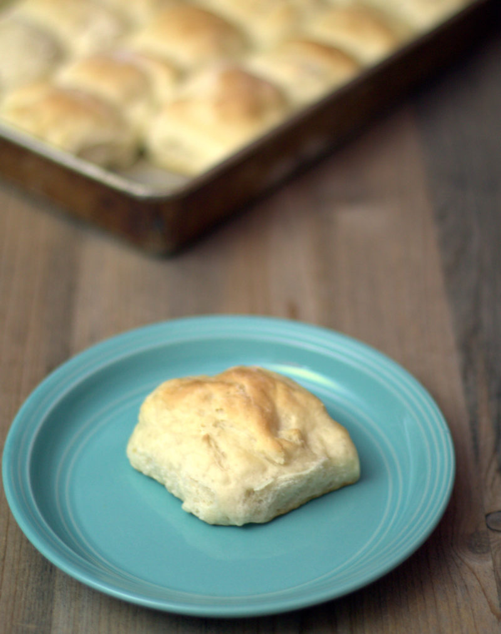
The span of the golden brown dinner roll seen at [241, 444] along its longest direction is 8.5 cm.
